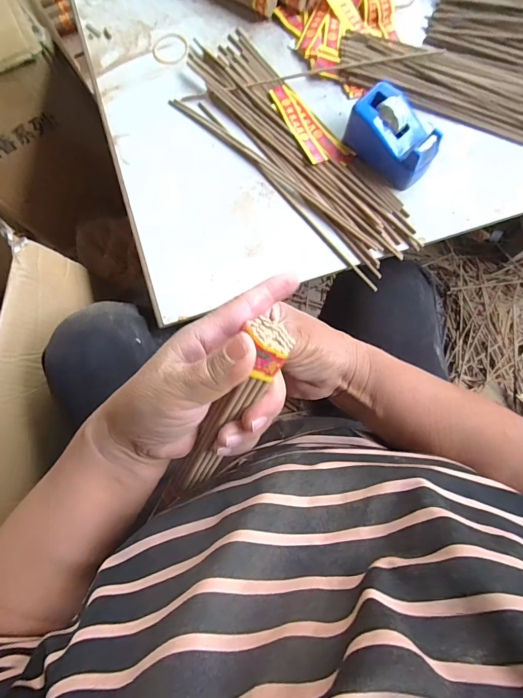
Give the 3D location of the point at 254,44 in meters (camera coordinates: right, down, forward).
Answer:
(-0.009, -0.388, 0.466)

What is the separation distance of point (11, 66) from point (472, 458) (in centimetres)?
76.1

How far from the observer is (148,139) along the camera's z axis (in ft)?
1.466

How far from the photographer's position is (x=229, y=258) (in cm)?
42.2

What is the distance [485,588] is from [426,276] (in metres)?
0.408

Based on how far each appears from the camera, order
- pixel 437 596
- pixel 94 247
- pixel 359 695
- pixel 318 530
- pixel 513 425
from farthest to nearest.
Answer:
pixel 94 247, pixel 513 425, pixel 318 530, pixel 437 596, pixel 359 695

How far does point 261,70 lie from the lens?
0.455 meters

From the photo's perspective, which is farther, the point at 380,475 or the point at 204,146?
the point at 204,146

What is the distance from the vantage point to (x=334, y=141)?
435 millimetres

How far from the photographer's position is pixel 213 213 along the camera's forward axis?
431mm

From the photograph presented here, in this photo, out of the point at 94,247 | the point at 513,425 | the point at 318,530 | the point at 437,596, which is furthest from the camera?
the point at 94,247

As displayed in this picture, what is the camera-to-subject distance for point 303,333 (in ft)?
0.822

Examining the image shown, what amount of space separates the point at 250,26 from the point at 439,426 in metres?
0.535

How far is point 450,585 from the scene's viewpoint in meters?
0.152

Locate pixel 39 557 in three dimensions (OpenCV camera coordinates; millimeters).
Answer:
(-141, 132, 231)

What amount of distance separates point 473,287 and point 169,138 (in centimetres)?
70.0

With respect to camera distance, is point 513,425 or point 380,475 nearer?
point 380,475

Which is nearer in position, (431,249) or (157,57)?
(157,57)

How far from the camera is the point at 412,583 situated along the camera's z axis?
0.528 feet

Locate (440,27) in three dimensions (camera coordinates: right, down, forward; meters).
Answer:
(0.221, -0.398, 0.453)

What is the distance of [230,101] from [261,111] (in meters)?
0.042

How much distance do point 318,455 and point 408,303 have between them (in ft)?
0.871

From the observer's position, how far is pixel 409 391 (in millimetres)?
268
